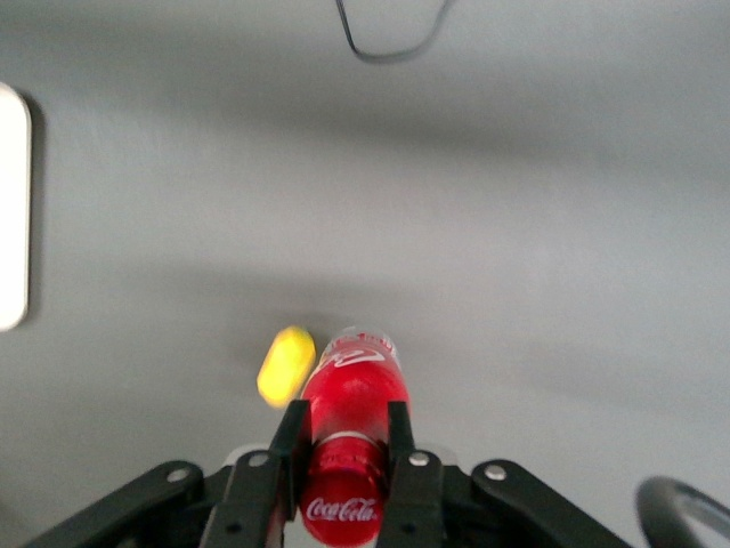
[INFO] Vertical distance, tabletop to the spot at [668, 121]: 0 inches
